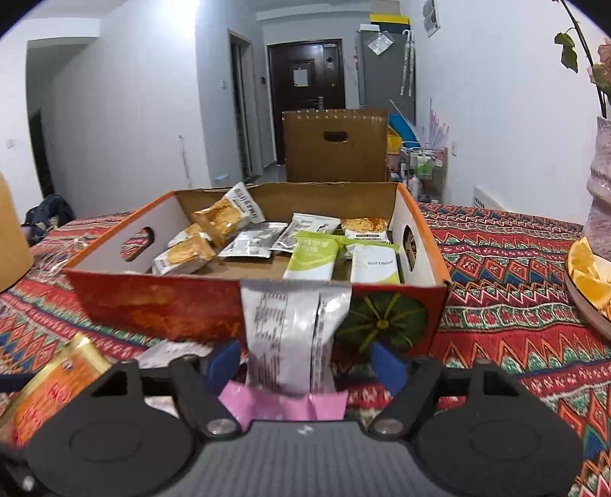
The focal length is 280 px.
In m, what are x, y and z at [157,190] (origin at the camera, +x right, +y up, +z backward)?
(-1.636, 0.930, -2.698)

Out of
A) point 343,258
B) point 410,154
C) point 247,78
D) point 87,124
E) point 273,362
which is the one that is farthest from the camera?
point 247,78

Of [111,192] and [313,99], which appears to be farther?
[313,99]

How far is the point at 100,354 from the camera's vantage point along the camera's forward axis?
0.200 metres

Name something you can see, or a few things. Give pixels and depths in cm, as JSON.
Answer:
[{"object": "pink packet", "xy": [283, 407], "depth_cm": 14.7}, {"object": "silver packet", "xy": [290, 337], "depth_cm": 15.6}, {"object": "brown box", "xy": [336, 145], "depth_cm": 96.9}]

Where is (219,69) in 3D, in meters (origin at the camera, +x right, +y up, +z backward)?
(-0.943, 2.231, -2.356)

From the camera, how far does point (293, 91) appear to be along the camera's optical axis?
386.0 centimetres

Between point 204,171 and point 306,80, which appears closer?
point 204,171

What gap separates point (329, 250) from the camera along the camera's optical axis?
28.6 cm

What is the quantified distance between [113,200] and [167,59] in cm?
182.1

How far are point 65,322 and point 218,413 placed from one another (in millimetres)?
321

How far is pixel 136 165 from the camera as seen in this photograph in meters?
2.545

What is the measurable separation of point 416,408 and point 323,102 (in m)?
4.755

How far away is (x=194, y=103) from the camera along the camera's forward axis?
2.156m

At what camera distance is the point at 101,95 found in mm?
2087

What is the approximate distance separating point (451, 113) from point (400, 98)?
1149 mm

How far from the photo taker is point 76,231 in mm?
518

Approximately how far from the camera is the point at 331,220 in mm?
363
